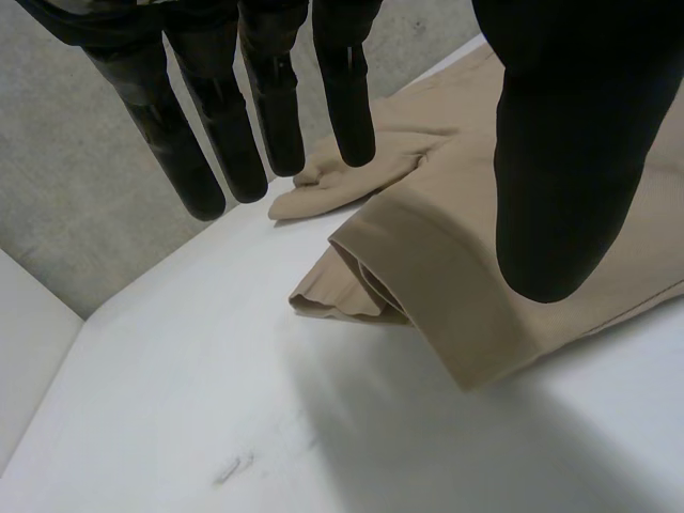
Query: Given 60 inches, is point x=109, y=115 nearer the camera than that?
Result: yes
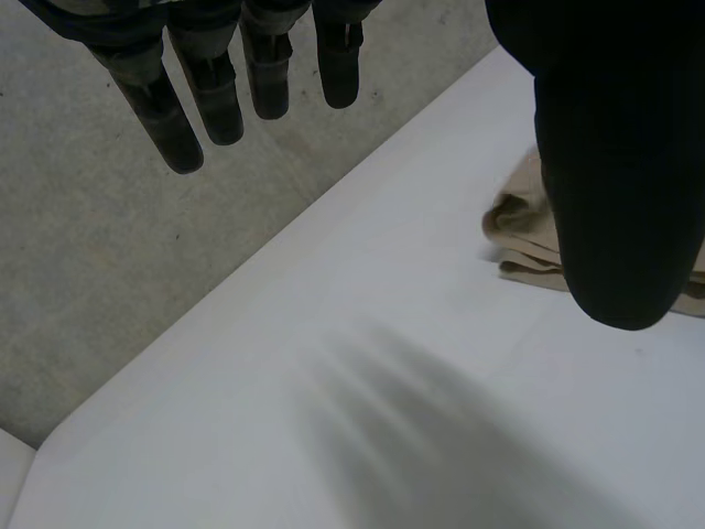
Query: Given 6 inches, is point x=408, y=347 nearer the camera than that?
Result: no
